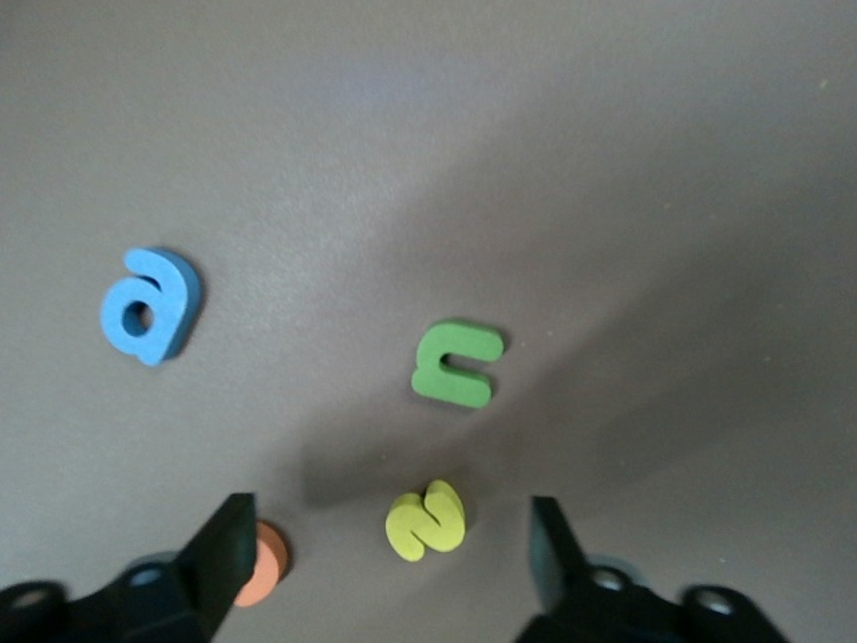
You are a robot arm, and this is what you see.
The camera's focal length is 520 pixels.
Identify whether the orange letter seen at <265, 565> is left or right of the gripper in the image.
left

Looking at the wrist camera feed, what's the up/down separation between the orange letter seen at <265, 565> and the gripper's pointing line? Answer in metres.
down by 0.02

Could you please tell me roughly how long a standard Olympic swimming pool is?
A standard Olympic swimming pool is 50 metres long.

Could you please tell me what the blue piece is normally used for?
It looks like a toy letter, normally used to help children learn the alphabet and spelling.

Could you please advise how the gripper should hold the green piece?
Gently, by its outer sides.

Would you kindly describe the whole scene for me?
Several colourful letter-shaped pieces are spread out on a plain grey surface, with soft shadows falling across it. Two dark gripper fingers reach in from the bottom of the view, and one of them partly hides a piece.

